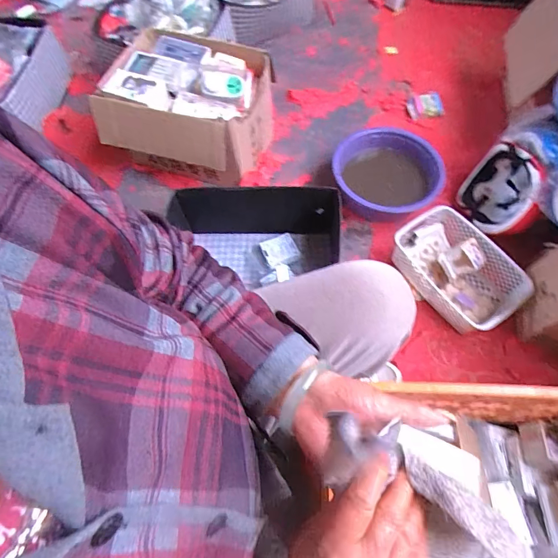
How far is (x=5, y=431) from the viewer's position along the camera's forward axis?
0.488 feet

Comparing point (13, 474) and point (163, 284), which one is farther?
point (163, 284)

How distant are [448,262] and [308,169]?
51.6 centimetres

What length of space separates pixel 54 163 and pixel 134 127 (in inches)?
34.67

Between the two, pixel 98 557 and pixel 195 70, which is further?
pixel 195 70

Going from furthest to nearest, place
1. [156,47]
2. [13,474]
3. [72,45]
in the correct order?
1. [72,45]
2. [156,47]
3. [13,474]

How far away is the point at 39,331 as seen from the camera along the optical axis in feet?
0.640

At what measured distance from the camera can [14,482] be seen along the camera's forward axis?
0.150 m

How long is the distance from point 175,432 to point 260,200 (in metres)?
0.724

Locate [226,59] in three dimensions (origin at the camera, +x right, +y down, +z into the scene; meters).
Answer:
(-0.144, -0.603, 1.009)

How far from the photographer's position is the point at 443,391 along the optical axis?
1.840 ft

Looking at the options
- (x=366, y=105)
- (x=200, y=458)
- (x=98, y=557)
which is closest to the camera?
(x=98, y=557)

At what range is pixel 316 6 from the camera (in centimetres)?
142.8

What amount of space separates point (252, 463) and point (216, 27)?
58.02 inches

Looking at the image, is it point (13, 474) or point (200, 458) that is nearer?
point (13, 474)

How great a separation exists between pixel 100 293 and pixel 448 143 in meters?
1.264

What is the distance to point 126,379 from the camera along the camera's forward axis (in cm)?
23.8

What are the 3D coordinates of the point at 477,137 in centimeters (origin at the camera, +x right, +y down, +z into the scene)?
(63.1, -45.0, 116.3)

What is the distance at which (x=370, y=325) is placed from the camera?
42.4cm

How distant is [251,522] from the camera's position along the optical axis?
28.3cm

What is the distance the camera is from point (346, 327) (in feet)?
1.402

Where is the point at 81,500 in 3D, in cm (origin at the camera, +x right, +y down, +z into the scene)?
(-9.1, 10.2, 16.9)

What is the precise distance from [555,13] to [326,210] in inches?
35.74
